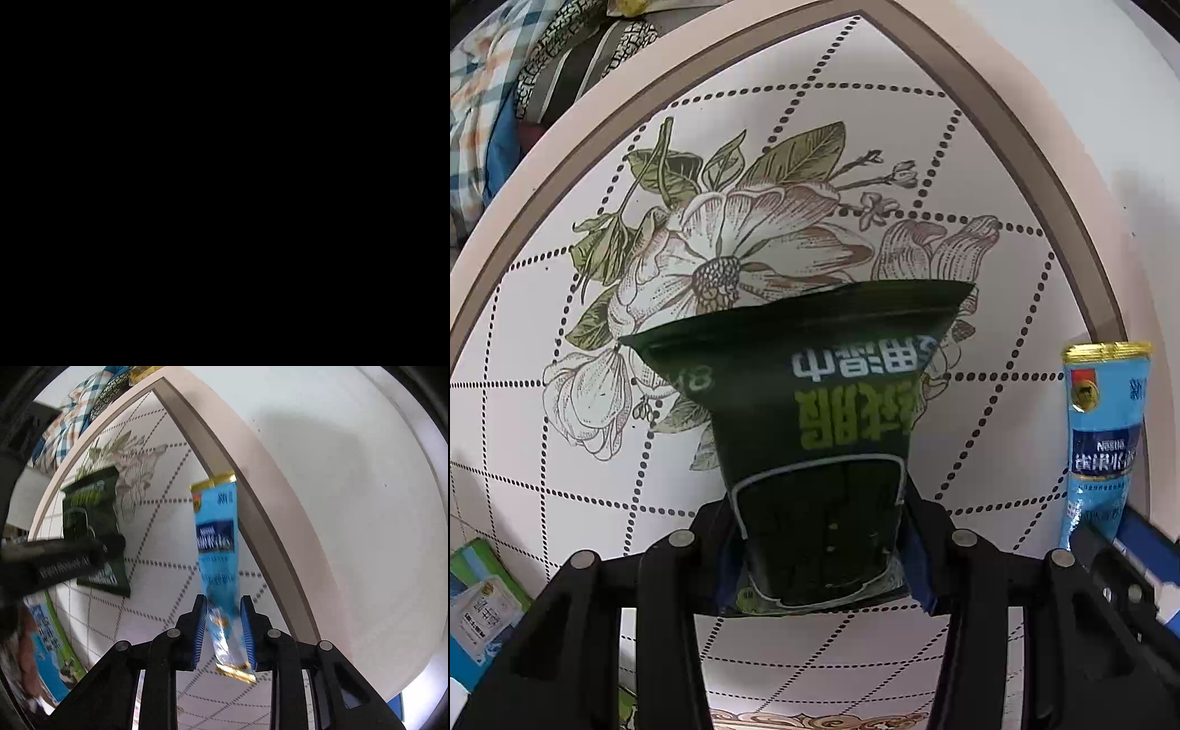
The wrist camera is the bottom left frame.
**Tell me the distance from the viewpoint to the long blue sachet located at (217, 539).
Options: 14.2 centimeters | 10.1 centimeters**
10.1 centimeters

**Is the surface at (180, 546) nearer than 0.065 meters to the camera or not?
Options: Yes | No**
No

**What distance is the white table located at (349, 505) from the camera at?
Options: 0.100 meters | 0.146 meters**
0.100 meters

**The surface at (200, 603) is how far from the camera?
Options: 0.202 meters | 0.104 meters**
0.104 meters

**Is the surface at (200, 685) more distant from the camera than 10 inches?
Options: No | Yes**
No

